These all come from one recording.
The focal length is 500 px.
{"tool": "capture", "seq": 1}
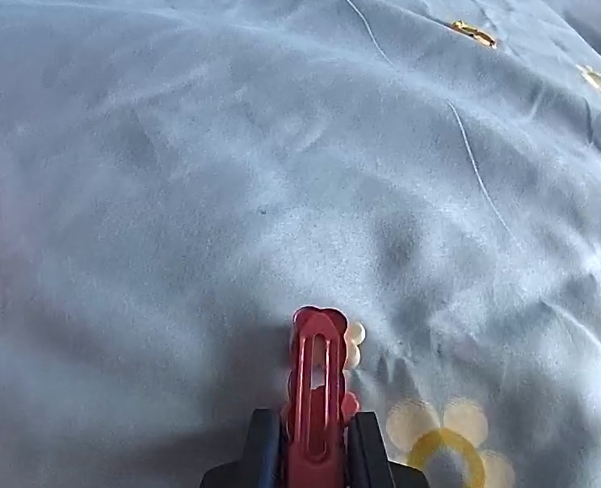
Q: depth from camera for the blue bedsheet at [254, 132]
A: Around 175 millimetres.
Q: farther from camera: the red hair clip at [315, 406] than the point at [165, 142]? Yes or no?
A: No.
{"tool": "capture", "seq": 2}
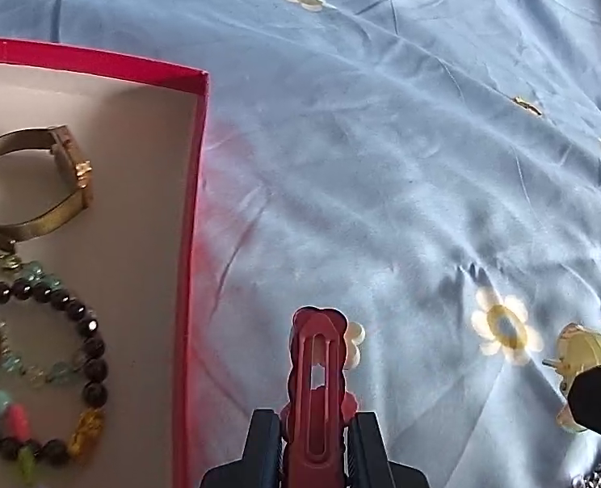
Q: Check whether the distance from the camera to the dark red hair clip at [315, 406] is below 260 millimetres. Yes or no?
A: Yes.
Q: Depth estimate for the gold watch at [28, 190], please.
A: Depth: 191 millimetres.
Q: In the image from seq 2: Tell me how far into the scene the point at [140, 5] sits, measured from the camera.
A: Approximately 301 millimetres.
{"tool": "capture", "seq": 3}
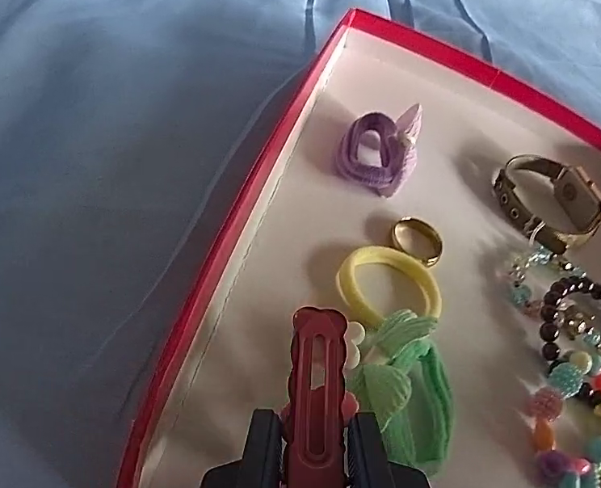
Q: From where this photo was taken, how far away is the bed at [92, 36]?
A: 272 millimetres, roughly.
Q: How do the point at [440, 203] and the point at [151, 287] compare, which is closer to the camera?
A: The point at [151, 287] is closest.
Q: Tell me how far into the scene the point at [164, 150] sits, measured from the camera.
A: Somewhere near 210 millimetres.
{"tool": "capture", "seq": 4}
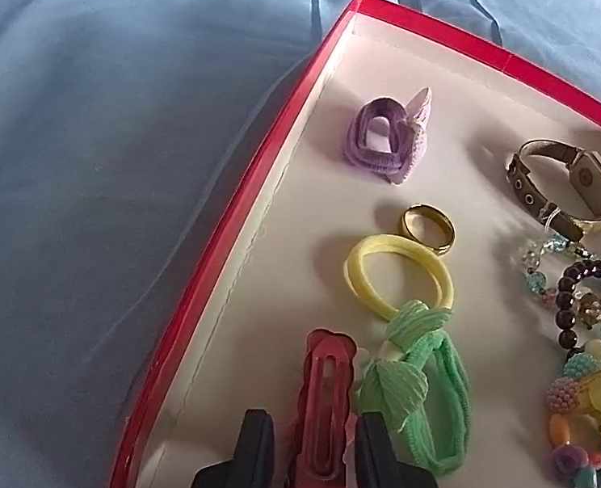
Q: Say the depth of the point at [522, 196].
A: Roughly 219 millimetres from the viewpoint.
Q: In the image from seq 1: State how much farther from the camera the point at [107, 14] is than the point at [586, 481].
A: Approximately 54 millimetres.
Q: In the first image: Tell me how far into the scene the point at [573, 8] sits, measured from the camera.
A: About 417 millimetres from the camera.
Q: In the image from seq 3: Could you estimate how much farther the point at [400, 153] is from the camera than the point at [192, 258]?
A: About 30 millimetres further away.
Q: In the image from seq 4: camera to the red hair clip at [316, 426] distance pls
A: Looks like 121 millimetres.
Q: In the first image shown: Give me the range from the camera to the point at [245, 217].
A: The depth is 155 millimetres.
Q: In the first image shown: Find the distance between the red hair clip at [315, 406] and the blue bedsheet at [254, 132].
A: It comes to 99 millimetres.
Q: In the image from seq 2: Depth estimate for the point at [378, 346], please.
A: I'd estimate 196 millimetres.
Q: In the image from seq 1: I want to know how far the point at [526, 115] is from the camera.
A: About 230 millimetres from the camera.
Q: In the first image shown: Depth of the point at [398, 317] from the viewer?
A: Close to 151 millimetres.
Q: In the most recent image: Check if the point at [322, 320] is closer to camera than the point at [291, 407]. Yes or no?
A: No.
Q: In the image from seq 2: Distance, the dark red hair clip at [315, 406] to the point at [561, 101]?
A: That's roughly 480 millimetres.
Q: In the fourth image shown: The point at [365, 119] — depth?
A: Around 213 millimetres.
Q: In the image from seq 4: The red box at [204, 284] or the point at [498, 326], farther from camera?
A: Looks like the point at [498, 326].
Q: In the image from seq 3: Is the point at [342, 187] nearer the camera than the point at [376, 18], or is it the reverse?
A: The point at [342, 187] is closest.
